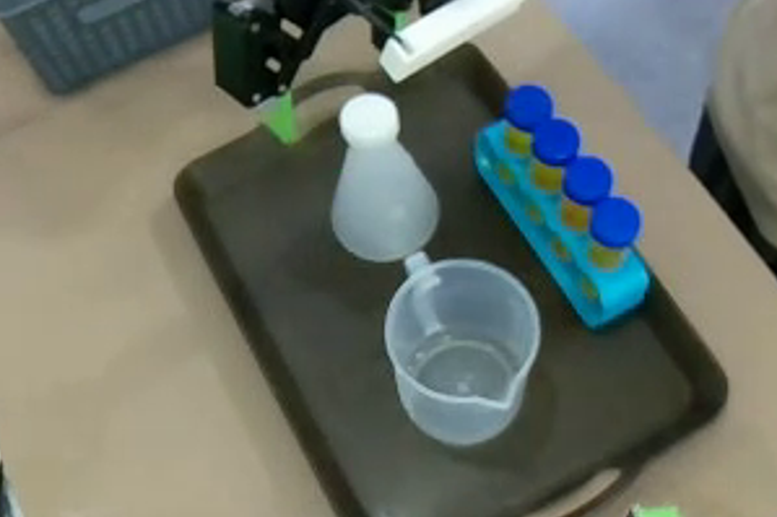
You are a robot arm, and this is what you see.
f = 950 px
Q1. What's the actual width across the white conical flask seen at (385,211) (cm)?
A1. 6.3 centimetres.

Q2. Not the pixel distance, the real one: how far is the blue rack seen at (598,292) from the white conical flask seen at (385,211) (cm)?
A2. 16.4 centimetres.

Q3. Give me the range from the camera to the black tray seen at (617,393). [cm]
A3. 66.5 centimetres.

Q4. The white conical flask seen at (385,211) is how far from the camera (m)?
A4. 0.686 metres.

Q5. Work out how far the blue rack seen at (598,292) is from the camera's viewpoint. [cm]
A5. 64.6 centimetres.

